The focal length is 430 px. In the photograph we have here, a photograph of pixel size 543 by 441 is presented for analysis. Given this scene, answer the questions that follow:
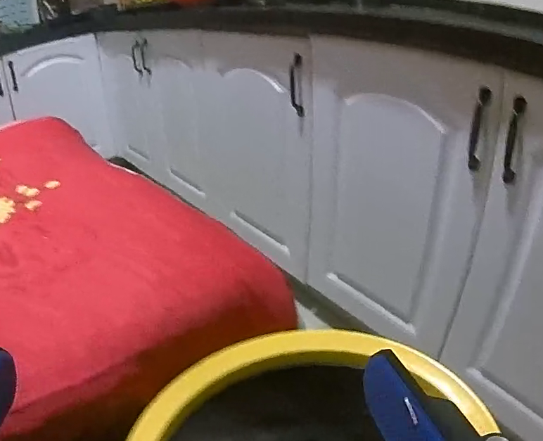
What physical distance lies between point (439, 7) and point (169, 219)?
42.00 inches

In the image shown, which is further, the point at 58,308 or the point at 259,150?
the point at 259,150

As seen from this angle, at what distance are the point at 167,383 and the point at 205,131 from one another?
99.3cm

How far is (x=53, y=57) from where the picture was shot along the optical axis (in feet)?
4.963

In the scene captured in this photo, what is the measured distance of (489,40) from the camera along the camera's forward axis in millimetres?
503

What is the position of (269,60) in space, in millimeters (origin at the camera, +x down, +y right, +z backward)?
(-343, 5, -891)

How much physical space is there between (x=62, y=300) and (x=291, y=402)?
22.2 cm

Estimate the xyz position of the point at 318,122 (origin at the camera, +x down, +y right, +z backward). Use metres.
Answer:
(-0.196, 0.099, -0.851)

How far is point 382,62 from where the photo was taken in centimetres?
67.9

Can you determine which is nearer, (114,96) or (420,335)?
(420,335)

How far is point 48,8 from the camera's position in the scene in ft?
5.872

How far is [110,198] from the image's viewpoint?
44.9cm

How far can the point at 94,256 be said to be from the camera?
1.189 ft

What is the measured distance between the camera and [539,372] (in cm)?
59.9

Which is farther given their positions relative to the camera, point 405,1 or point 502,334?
point 405,1

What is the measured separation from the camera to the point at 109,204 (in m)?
0.439

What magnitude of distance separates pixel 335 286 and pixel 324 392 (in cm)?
62.6

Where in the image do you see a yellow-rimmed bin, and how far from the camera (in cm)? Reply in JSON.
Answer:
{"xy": [148, 420], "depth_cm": 27.9}
